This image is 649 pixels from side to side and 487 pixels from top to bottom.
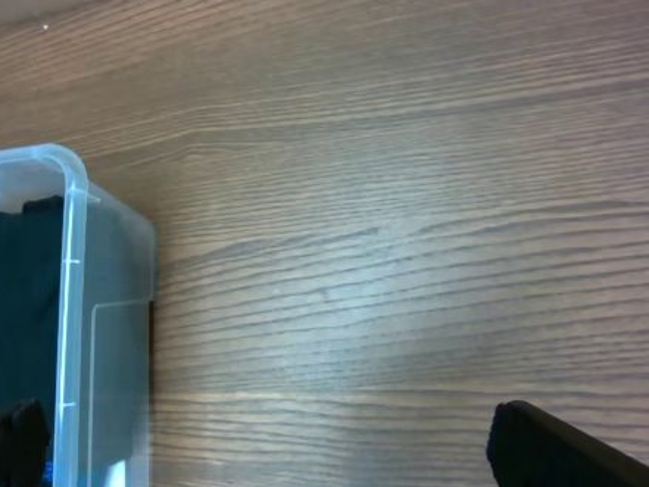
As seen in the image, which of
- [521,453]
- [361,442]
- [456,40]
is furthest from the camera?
[456,40]

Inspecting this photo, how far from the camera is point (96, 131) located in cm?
42.7

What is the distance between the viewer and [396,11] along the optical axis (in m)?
0.405

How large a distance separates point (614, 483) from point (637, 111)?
37.5cm

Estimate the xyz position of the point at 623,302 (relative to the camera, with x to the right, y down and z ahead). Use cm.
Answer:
(20.2, 4.0, 34.9)

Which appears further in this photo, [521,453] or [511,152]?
[511,152]

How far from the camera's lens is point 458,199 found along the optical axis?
1.229 feet

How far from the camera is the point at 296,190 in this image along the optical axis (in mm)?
393

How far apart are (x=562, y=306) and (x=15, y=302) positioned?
0.391 meters

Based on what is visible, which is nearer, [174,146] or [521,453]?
[521,453]

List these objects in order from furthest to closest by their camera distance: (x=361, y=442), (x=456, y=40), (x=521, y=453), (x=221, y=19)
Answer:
(x=221, y=19) > (x=456, y=40) > (x=361, y=442) > (x=521, y=453)

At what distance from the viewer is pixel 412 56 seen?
1.303 feet

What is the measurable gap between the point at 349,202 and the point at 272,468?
0.705 ft

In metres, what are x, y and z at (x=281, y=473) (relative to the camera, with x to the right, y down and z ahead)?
(-0.033, 0.175, 0.359)

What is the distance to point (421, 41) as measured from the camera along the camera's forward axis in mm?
398

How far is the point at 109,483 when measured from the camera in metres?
0.326

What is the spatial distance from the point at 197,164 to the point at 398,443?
27.5cm

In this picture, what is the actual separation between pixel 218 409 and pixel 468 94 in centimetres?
31.6

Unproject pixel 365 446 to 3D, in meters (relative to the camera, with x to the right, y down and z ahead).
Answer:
(0.029, 0.150, 0.355)

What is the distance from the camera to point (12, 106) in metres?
0.445

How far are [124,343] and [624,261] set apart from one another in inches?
14.15

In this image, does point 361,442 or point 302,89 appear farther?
point 302,89

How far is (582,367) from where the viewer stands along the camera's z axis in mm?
346
